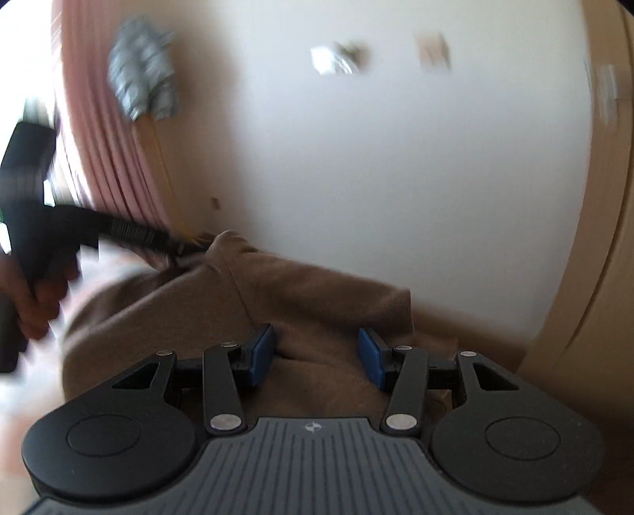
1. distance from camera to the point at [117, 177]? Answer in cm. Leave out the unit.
138.8
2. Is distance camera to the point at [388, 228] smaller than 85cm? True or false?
false
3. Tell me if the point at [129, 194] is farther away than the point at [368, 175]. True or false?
true
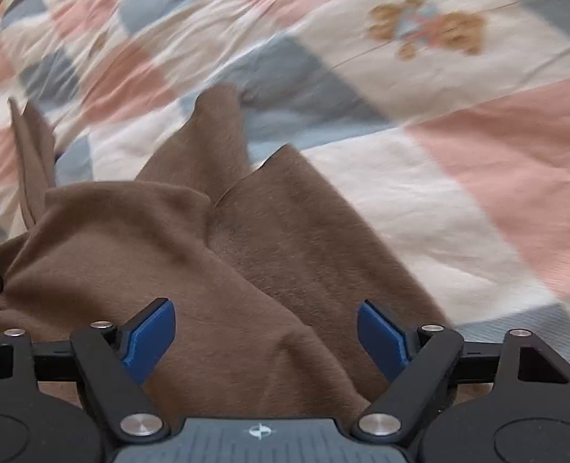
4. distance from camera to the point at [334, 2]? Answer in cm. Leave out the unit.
27.6
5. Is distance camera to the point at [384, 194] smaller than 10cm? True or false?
false
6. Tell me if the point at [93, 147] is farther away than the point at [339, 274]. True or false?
true
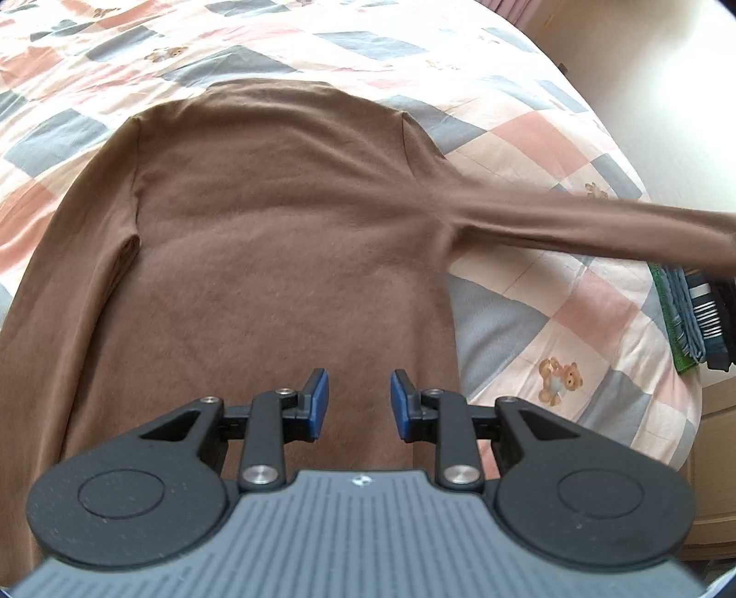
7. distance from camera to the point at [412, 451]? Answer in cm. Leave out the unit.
26.4
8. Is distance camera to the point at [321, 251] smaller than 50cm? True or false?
true
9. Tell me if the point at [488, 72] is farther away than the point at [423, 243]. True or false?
true
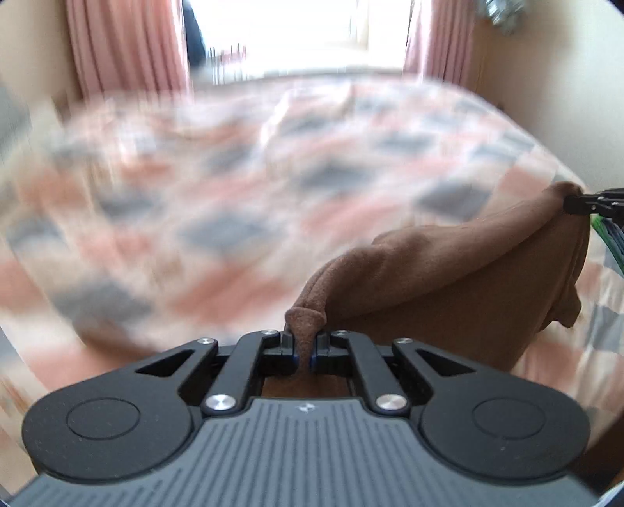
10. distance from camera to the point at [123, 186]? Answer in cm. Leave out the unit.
63.5
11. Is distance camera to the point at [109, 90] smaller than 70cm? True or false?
false
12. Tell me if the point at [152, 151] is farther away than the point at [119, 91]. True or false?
false
